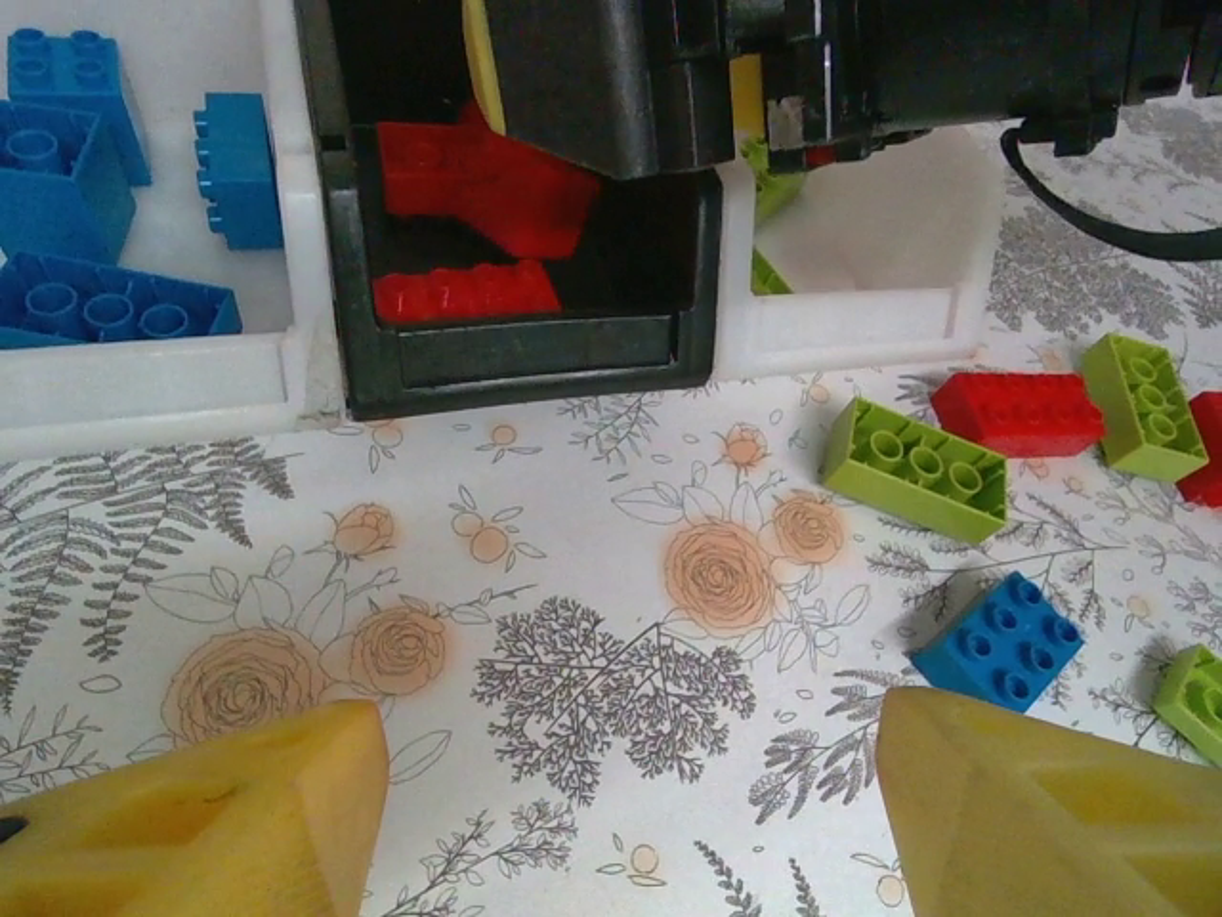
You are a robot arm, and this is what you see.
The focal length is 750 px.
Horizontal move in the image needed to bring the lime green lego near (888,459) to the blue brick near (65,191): left.
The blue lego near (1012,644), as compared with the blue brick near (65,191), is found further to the right in the image.
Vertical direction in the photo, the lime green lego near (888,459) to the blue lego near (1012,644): down.
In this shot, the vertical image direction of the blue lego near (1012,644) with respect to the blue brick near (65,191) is down.
